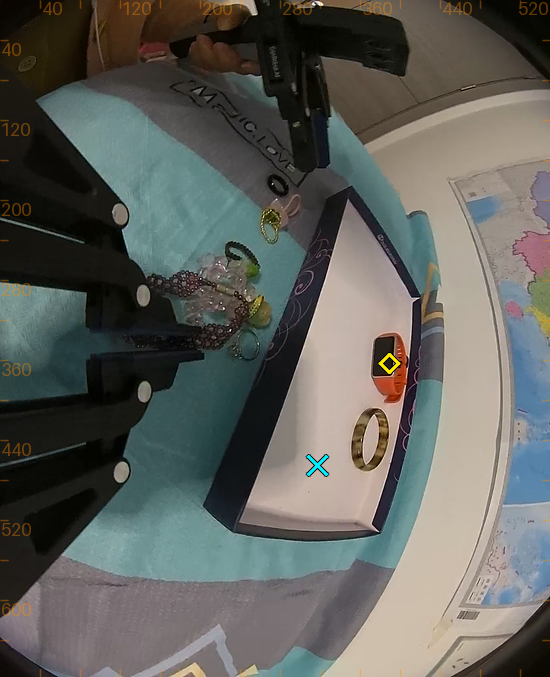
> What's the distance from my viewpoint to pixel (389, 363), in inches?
8.8
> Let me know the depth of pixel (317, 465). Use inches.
6.9
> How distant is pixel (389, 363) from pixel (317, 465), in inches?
4.7
